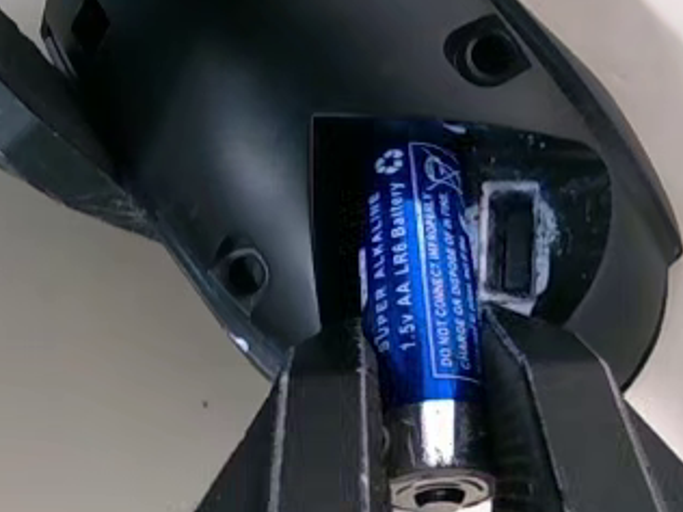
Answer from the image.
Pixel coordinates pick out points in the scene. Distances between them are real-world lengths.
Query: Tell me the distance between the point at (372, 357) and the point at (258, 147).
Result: roughly 1.4 inches
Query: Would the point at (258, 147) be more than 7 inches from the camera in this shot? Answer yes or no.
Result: no
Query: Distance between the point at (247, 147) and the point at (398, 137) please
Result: roughly 0.8 inches
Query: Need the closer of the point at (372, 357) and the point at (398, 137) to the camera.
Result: the point at (372, 357)
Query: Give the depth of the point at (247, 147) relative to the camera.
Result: roughly 4.5 inches
